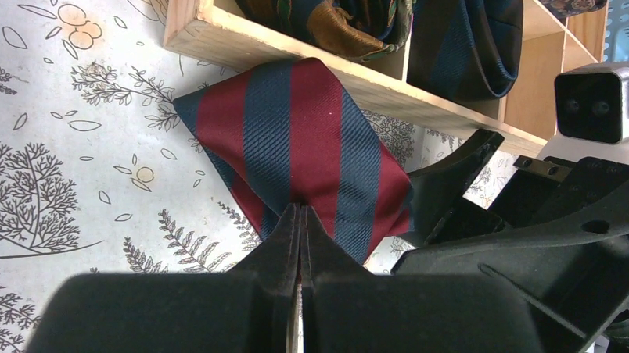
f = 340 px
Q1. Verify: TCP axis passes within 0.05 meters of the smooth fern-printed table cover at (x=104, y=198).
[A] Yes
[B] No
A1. [B]

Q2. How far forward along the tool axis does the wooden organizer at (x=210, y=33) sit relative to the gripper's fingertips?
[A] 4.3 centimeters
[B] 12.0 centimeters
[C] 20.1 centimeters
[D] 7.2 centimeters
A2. [A]

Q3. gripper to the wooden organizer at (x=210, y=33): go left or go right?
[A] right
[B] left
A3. [B]

